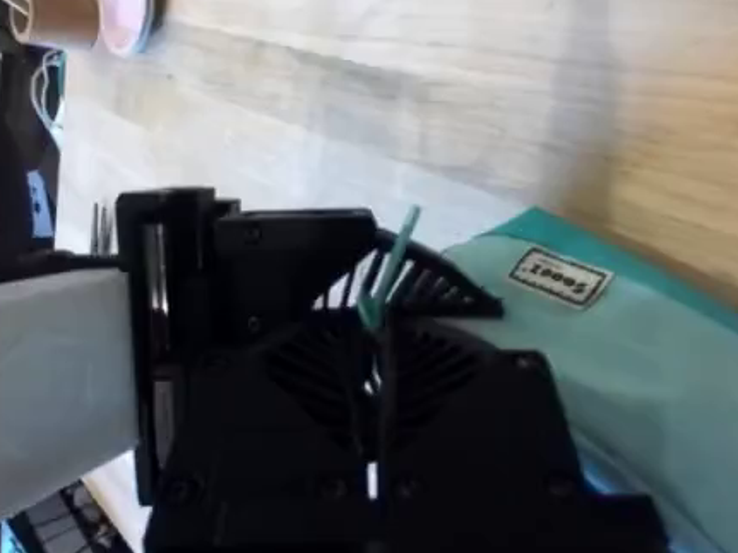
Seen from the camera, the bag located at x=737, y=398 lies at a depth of nineteen centimetres.
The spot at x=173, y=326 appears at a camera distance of nineteen centimetres.
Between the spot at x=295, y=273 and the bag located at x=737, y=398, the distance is fourteen centimetres.
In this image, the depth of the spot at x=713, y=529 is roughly seventeen centimetres.
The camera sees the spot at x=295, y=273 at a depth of twenty-one centimetres.
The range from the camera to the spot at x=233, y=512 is eleven centimetres.
